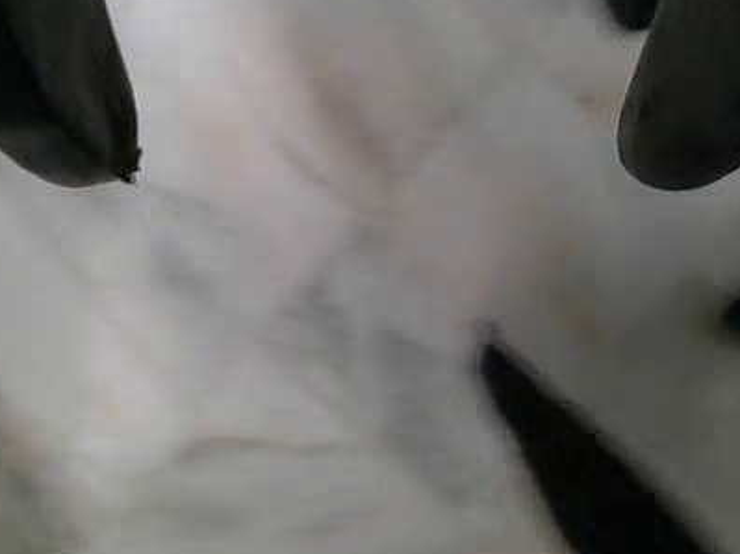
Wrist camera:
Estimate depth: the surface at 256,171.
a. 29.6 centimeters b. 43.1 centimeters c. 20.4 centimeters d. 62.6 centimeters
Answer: d. 62.6 centimeters
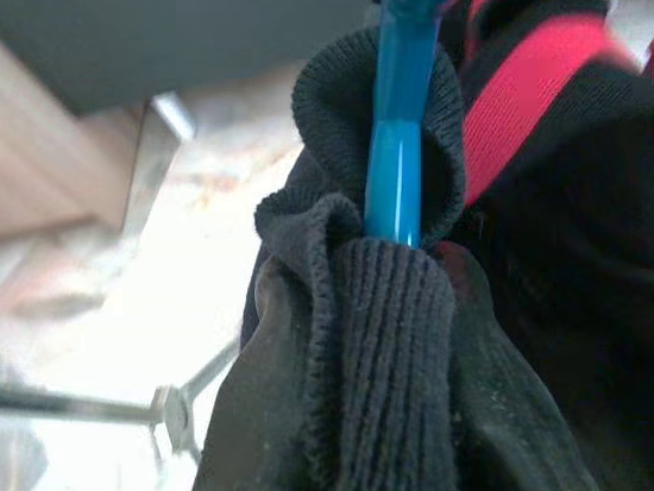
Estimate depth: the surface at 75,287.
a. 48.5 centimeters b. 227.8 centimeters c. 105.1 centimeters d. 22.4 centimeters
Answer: c. 105.1 centimeters
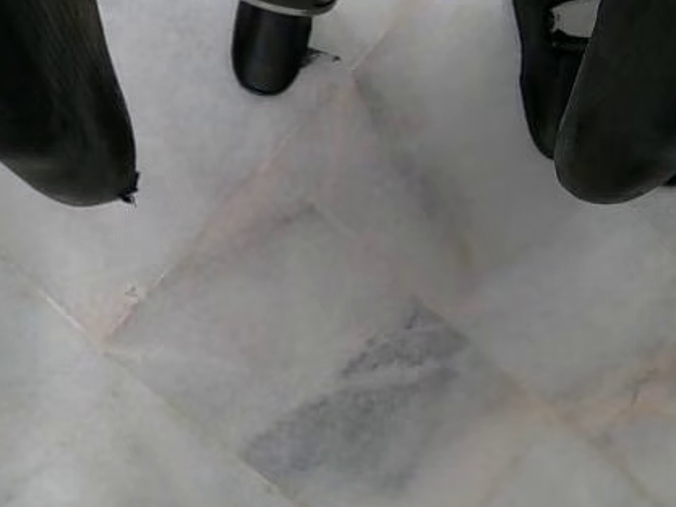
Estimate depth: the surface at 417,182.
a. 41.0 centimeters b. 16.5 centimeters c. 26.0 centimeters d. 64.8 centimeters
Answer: d. 64.8 centimeters
